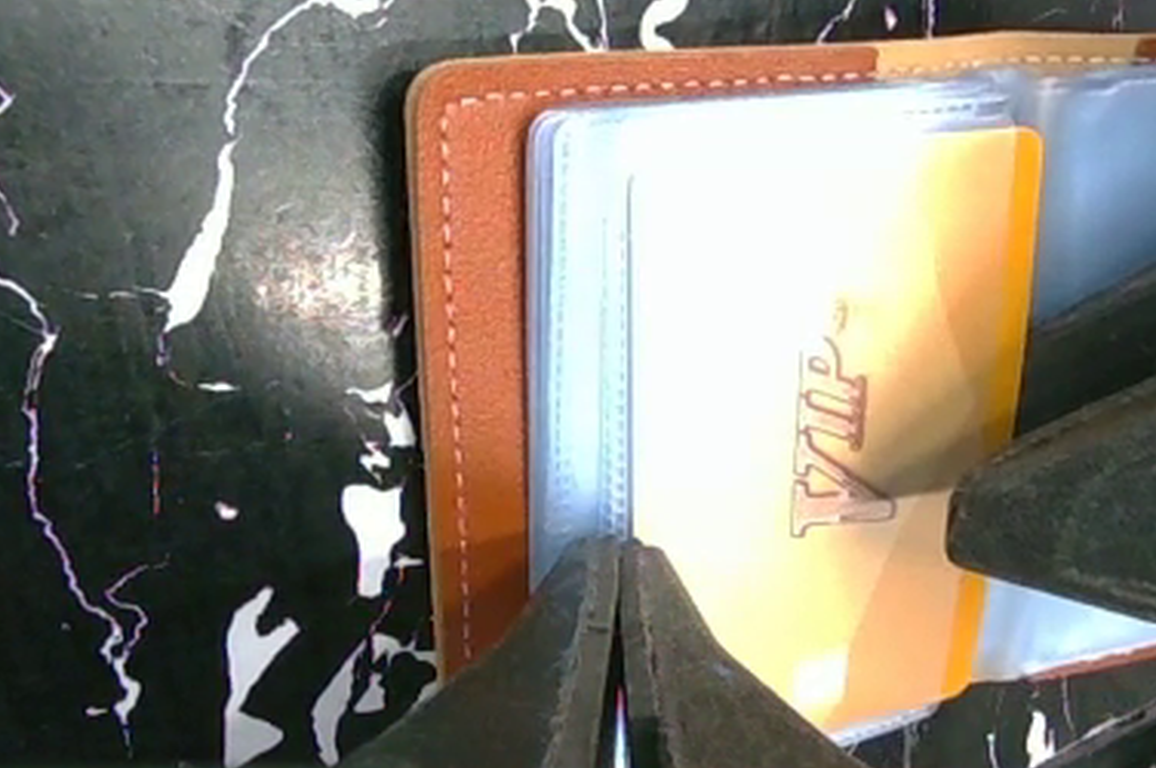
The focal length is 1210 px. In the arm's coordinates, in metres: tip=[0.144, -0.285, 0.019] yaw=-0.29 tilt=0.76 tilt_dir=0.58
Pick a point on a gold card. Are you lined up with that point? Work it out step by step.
Gold card: at (825, 299)
Where the gripper would land if lowered straight down: (574, 542)
Offset right in the picture ≈ 0.025 m
Offset up in the picture ≈ 0.034 m
Picture right, in the arm's axes = (cos(yaw), sin(yaw)) = (cos(-0.29), sin(-0.29)) = (0.958, -0.286)
Picture up, in the arm's axes = (-sin(yaw), cos(yaw)) = (0.286, 0.958)
Move = offset right × picture right + offset up × picture up = 0.025 × (0.958, -0.286) + 0.034 × (0.286, 0.958) = (0.034, 0.025) m
New position = tip + move = (0.144, -0.285) + (0.034, 0.025) = (0.178, -0.260) m
Length of the move = √(0.034² + 0.025²) = 0.042 m
Lined up (within 0.02 m)? 0.042 ≥ 0.02, so no
